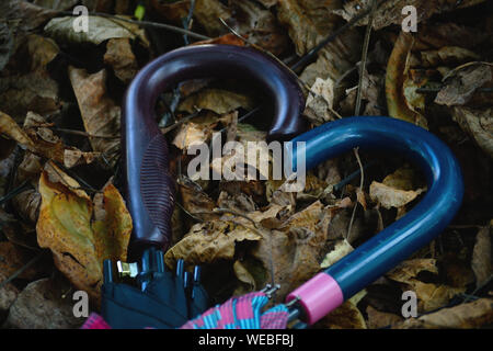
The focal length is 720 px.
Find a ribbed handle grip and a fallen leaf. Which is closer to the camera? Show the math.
Ribbed handle grip: pixel (152, 142), depth ~ 46.1 cm
Fallen leaf: pixel (81, 229), depth ~ 41.5 cm
Compare the depths: 41.5 < 46.1
Closer to the camera: fallen leaf
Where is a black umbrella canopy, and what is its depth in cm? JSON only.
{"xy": [152, 296], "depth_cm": 37.9}
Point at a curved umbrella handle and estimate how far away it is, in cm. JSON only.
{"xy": [399, 230], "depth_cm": 40.6}
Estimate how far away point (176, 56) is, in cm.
50.3
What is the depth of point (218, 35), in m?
0.54
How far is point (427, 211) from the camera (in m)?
0.41
